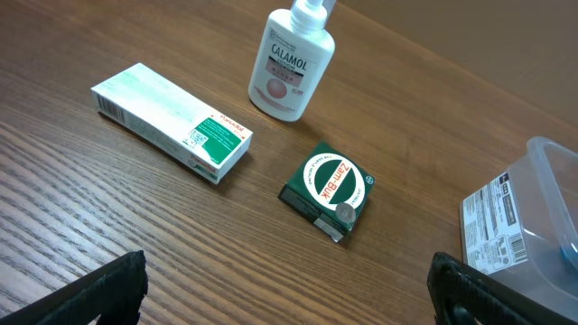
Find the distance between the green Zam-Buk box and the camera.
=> 0.240m
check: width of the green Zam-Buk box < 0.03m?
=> no
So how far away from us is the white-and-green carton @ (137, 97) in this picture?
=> 0.232m
